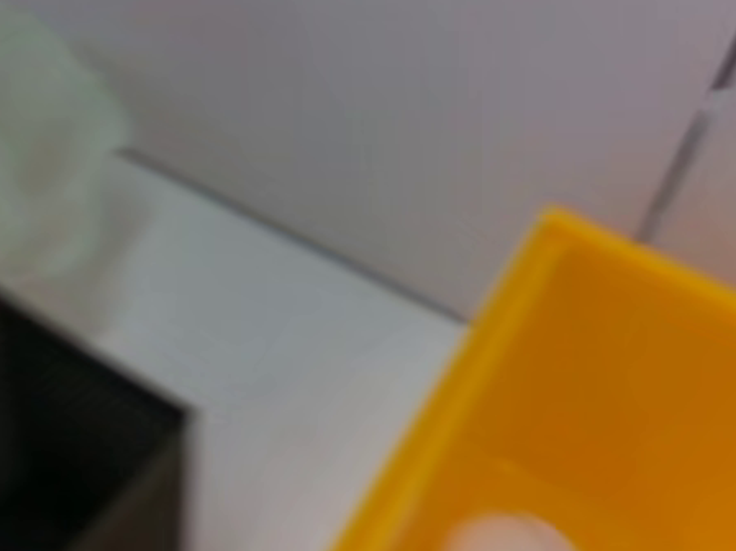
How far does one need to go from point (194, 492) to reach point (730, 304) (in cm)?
19.3

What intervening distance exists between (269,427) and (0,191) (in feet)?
0.548

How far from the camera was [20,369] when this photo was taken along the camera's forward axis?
0.926 ft

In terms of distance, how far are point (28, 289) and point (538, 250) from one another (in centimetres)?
21.3

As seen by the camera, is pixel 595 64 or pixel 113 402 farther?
pixel 595 64

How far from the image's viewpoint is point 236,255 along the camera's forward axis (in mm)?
444

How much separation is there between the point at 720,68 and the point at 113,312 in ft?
0.809

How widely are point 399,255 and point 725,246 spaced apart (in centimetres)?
13.8

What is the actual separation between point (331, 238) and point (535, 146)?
117 mm

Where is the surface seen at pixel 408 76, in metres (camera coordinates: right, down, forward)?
(0.015, -0.075, 0.374)

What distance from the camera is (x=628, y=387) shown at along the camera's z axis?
33.1 centimetres

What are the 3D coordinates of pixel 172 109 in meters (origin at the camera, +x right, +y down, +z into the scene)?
(-0.088, -0.075, 0.448)

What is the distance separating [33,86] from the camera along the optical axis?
17.33 inches

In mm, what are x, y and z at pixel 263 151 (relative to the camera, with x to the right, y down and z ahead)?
(-46, -54, 436)

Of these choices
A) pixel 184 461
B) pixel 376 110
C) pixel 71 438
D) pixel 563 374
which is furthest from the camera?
pixel 376 110

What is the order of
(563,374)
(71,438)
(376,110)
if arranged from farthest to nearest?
(376,110)
(563,374)
(71,438)

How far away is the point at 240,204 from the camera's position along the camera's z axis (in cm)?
46.5

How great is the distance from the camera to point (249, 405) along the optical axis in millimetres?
386

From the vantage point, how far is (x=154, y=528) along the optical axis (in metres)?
0.253

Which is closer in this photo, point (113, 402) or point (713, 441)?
point (113, 402)

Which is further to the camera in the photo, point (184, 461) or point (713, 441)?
point (713, 441)

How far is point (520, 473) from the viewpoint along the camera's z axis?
1.246ft

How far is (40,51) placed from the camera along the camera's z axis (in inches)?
17.25
